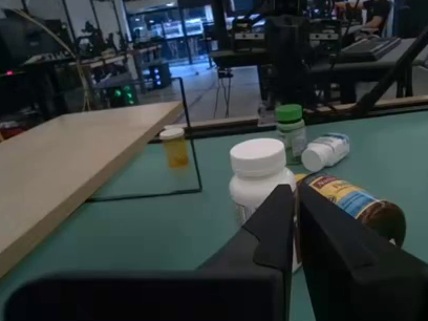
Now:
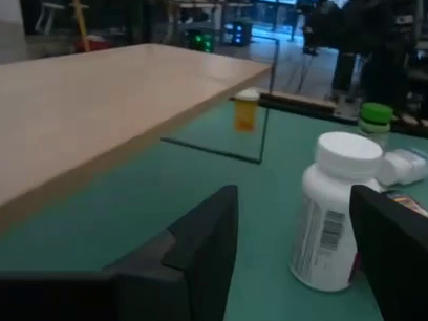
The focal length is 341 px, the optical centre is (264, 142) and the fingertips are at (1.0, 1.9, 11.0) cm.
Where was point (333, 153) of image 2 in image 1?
[244, 159]
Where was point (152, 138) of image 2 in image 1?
[81, 198]
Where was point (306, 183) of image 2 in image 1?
[233, 192]
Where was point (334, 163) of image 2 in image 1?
[247, 167]
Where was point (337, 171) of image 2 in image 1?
[252, 173]
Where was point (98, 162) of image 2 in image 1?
[33, 232]
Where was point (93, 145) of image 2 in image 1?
[26, 220]
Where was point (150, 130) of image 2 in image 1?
[76, 192]
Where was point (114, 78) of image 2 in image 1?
[34, 157]
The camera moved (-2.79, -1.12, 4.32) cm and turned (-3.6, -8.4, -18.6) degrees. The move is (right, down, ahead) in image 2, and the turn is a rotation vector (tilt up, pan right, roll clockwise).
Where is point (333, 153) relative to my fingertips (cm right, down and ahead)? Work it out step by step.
In image 1: (244, 159)
Lens distortion: small
Without the rotation = (244, 159) rotated by (3.6, 8.4, 18.6) degrees = (292, 139)
Disparity in x = 292 - 333 = -41 px
Pixels from centre = 292 - 264 = 28 px
Depth = (focal length * move right - pixels from centre * move ahead) / disparity = (341 * (-2.79) - 28 * 4.32) / (-41) = (-951.39 - 120.96) / (-41) = -1072.35 / (-41) = 26.2 cm
Right of the camera = (x - centre x) * depth / focal length = (333 - 264) * 26.2 / 341 = 5.3 cm
Down from the camera = (y - centre y) * depth / focal length = (153 - 142) * 26.2 / 341 = 0.8 cm
From the fingertips = (right, down, depth) - fingertips = (5.3, 0.8, 26.2) - (1.0, 1.9, 11.0) = (4.3, -1.1, 15.2) cm
Would closing now pinch that exact spot? no
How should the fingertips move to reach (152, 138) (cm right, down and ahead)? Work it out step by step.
In image 1: (81, 198)
Lens distortion: small, but the parallax is too slight for a reliable depth
Depth by eye ~ 22.2 cm
Right of the camera = (x - centre x) * depth / focal length = (152 - 264) * 22.2 / 341 = -7.3 cm
Down from the camera = (y - centre y) * depth / focal length = (138 - 142) * 22.2 / 341 = -0.3 cm
From the fingertips = (right, down, depth) - fingertips = (-7.3, -0.3, 22.2) - (1.0, 1.9, 11.0) = (-8.3, -2.2, 11.2) cm
Would closing now pinch that exact spot? no
